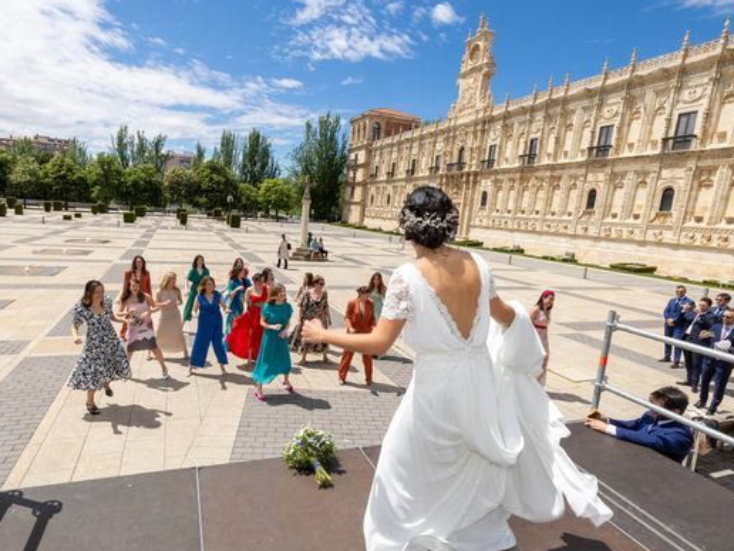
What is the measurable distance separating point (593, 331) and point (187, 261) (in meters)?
15.6

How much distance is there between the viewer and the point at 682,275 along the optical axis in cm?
3069

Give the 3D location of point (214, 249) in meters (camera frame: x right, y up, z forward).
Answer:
(-8.54, 1.40, 24.70)

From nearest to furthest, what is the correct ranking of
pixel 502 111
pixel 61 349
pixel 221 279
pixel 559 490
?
pixel 559 490
pixel 61 349
pixel 221 279
pixel 502 111

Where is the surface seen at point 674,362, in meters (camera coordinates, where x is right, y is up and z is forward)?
(6.42, -1.85, 9.94)

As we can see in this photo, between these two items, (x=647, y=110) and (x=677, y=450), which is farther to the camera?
(x=647, y=110)

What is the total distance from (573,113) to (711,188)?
12841 millimetres

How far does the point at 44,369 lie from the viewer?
6.46 m

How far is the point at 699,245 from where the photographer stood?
30259 millimetres

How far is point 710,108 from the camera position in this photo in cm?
3065

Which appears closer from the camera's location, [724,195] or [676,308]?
[676,308]

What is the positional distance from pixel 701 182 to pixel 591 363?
2833cm

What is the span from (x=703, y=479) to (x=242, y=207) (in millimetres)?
75410

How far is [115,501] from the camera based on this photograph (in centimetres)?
318

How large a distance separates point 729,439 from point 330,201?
3041 inches

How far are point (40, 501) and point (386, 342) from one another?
2908 mm

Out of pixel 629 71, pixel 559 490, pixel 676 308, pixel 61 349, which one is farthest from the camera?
pixel 629 71

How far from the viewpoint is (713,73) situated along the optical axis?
30.5 meters

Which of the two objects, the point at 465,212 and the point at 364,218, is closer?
the point at 465,212

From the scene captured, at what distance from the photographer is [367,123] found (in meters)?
74.2

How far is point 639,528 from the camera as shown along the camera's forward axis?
11.3ft

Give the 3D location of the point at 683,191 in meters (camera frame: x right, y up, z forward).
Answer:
(20.43, 5.37, 31.43)

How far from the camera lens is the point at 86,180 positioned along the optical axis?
205 ft
